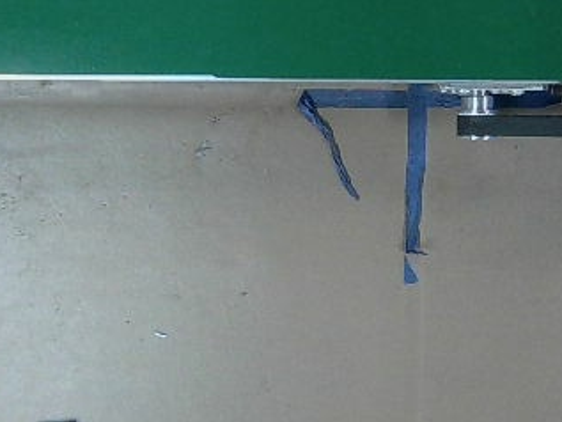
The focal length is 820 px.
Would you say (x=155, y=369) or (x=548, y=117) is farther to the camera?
(x=155, y=369)

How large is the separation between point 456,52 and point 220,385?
0.23m

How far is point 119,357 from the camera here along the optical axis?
18.77 inches

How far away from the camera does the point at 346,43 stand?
375 millimetres

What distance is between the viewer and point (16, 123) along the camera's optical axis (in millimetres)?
461

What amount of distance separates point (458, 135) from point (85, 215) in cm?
21.1

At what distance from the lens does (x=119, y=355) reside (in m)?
0.48

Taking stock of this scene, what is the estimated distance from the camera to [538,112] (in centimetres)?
39.1

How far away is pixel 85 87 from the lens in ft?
1.50

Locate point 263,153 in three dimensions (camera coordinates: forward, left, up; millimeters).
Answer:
(457, 10, 32)

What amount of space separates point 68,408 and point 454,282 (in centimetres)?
23.2

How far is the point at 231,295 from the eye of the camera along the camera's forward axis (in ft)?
1.54

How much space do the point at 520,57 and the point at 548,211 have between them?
114 mm

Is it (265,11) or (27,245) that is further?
(27,245)

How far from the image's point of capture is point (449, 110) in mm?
448

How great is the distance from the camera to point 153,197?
463 millimetres

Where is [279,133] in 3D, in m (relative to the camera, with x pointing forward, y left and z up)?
(0.455, 0.001, 0.043)

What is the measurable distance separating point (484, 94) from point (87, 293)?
0.25 meters

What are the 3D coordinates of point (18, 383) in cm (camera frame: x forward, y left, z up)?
(48.2, 15.1, -9.9)

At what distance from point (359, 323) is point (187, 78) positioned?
6.90 inches

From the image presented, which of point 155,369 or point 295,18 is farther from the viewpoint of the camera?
point 155,369
